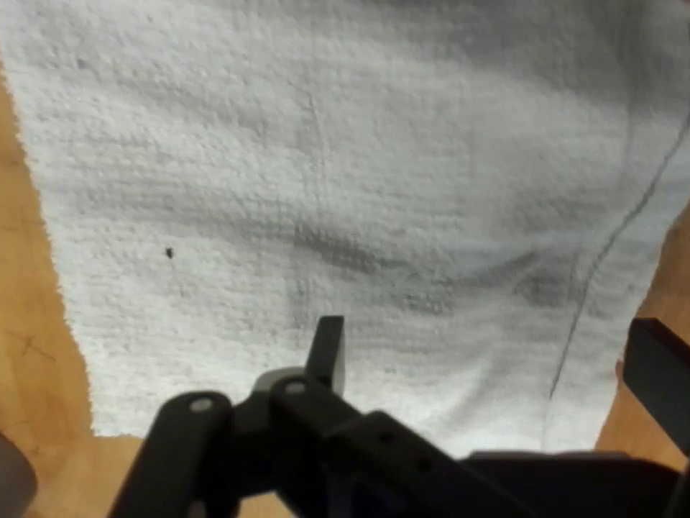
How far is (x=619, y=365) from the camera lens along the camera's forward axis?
0.679 ft

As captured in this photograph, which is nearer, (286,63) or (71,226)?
(286,63)

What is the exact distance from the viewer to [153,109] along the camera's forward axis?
176 millimetres

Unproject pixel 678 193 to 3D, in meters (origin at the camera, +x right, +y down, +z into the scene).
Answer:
(0.111, -0.022, 0.167)

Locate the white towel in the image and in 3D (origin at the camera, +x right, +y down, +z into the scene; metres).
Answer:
[356, 165], at (0.004, -0.031, 0.176)

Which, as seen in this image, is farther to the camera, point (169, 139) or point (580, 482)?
point (169, 139)

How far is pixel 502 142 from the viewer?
165 mm

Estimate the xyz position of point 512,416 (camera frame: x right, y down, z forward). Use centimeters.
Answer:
(7.3, 6.9, 22.5)

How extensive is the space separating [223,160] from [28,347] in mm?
142

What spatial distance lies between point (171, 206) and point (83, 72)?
49 mm

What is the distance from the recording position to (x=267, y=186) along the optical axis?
0.184 m

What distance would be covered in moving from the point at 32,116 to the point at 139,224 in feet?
0.157

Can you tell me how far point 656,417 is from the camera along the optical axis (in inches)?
5.37

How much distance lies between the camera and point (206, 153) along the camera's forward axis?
18.1 centimetres

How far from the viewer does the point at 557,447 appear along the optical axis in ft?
0.780

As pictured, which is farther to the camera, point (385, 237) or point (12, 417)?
point (12, 417)

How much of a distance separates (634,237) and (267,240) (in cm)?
13.1

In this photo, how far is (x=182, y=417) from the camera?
0.346 ft
